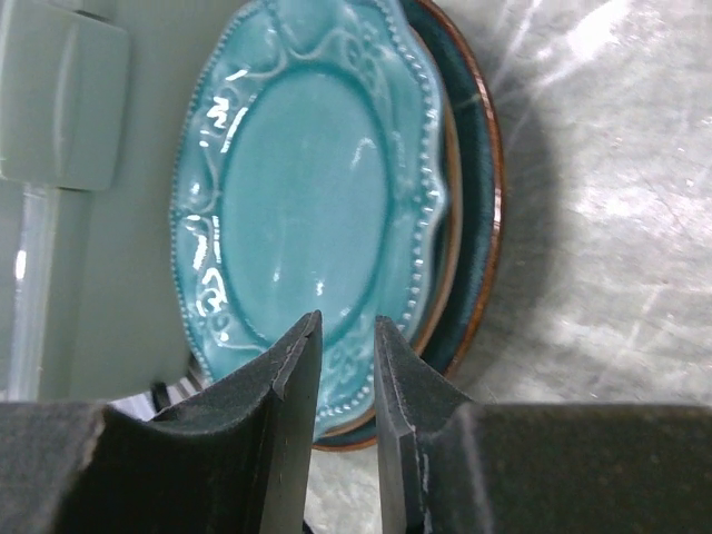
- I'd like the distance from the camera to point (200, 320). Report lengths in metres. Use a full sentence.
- The distance from the camera to point (200, 320) is 0.273 metres.
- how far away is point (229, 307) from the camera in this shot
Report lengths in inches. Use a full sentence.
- From where the picture was taken, point (229, 307) is about 10.4 inches away.
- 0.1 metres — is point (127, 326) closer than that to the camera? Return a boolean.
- False
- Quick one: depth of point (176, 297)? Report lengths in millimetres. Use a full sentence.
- Measured from the camera, point (176, 297) is 346 millimetres away.
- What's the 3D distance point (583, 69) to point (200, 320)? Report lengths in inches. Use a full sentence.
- The vector from point (583, 69) to point (200, 320) has a length of 8.7 inches.
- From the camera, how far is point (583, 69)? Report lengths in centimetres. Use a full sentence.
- From the viewpoint of this photo, point (583, 69) is 15.9 centimetres away.
